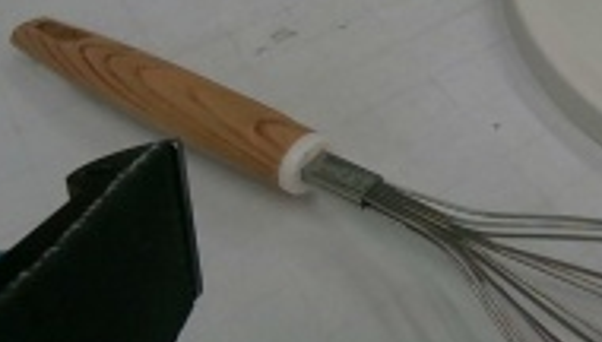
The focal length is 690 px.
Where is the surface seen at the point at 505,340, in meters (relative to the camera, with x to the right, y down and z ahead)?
(0.050, 0.042, 0.164)

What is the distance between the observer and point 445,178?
0.195 metres

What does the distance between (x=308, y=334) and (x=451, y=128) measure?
7.4cm

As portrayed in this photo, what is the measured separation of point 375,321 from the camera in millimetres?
174

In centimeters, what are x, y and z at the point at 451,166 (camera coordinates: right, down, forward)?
(4.4, -0.1, 19.7)

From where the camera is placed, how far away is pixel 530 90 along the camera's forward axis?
0.683 feet

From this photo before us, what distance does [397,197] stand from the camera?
0.185m

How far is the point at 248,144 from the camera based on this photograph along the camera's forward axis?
19.0cm

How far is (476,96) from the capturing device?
0.211 m

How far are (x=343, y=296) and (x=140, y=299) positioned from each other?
0.103m

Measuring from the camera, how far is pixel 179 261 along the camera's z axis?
9.1cm

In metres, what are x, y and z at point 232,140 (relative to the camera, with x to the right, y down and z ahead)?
(-0.017, -0.008, 0.192)

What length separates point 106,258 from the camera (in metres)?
0.077

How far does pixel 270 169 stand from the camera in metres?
0.187
